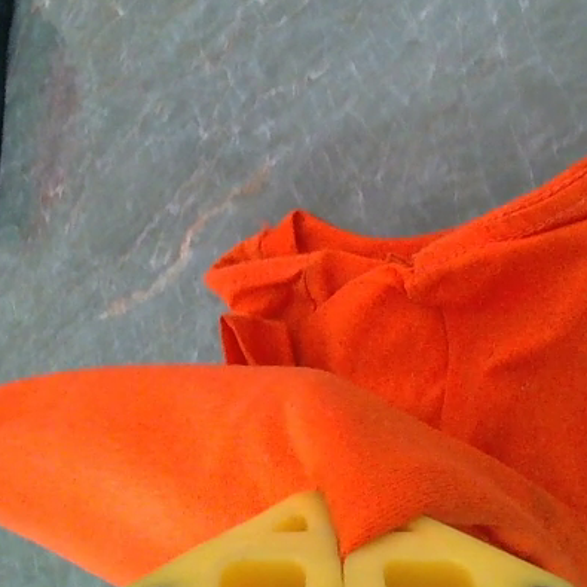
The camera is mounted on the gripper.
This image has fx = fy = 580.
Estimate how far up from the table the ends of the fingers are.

approximately 13.9 cm

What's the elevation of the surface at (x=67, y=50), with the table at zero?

approximately 0.0 cm

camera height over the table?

approximately 21.5 cm

